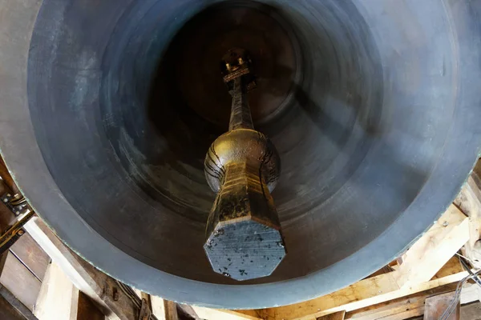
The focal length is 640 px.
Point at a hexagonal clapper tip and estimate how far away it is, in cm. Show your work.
Location: (244, 249)
Edges: (204, 249), (284, 250)
Size in the image = sqrt((284 - 204)^2 + (250 - 249)^2) = 80 px
Actual size ≈ 18.0 cm
Depth = focal length * actual size / size in the image = 640 * 18.0 / 80 = 144.0 cm
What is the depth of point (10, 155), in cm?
154.6
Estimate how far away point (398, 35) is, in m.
1.673
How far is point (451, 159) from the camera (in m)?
1.613
